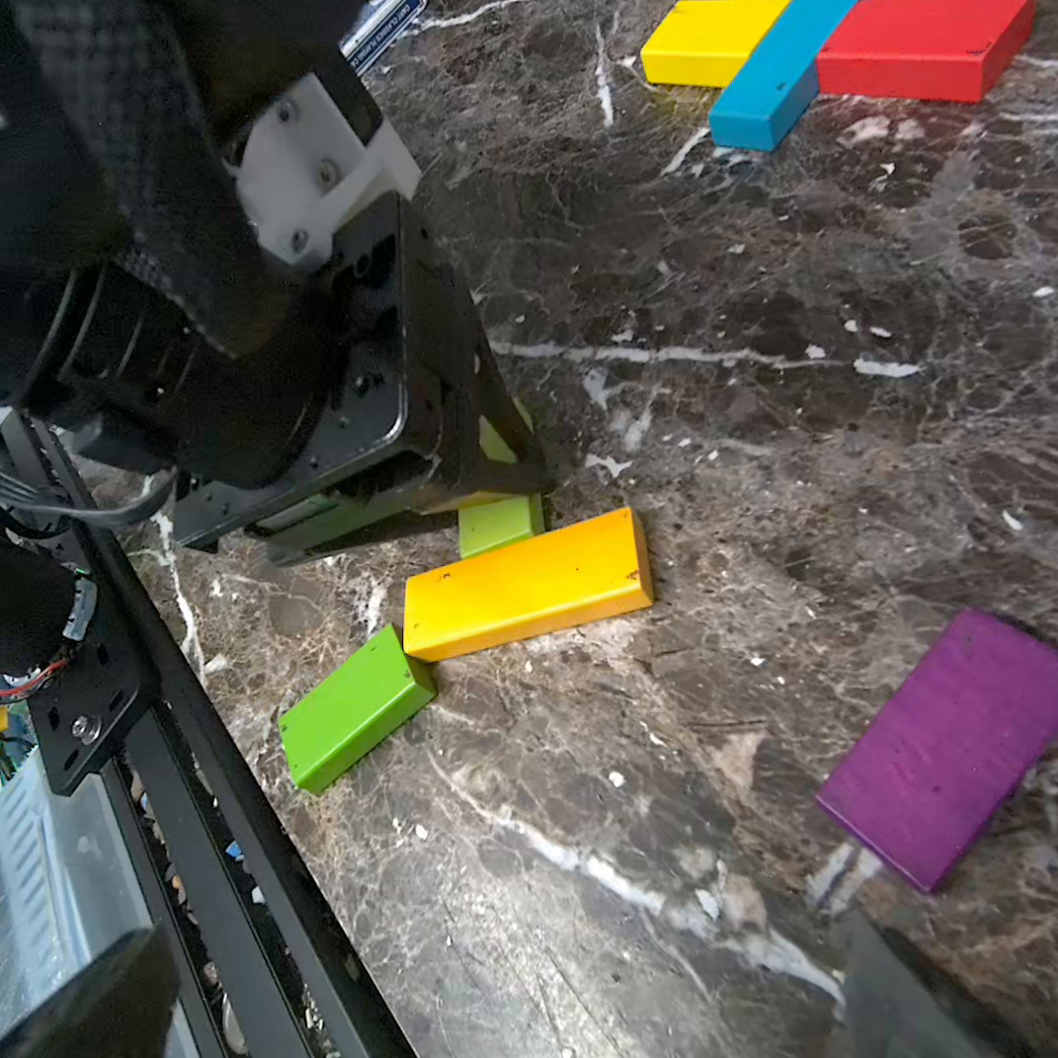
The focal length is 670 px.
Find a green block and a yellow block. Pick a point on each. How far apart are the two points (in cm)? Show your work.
Green block: at (376, 691), depth: about 24.2 cm
Yellow block: at (560, 579), depth: about 22.1 cm
Gap in the image plane: about 7.5 cm
Depth gap = 24.2 - 22.1 = 2.1 cm
Total distance = sqrt(gap in the image plane^2 + depth gap^2) = sqrt(7.5^2 + 2.1^2) = 7.8 cm
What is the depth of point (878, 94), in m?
0.250
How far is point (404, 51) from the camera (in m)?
0.471
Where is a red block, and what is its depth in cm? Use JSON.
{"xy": [916, 43], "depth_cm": 23.3}
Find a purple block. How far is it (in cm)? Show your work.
Location: (995, 691)
Opposite edges: (871, 847), (1034, 639)
Size in pixels = sqrt((1034 - 871)^2 + (847 - 639)^2) = 264 px
Physical size: about 5.8 cm
Distance from the camera = focal length * physical size / size in pixels = 670 * 5.8 / 264 = 14.7 cm
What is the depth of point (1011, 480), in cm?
18.0
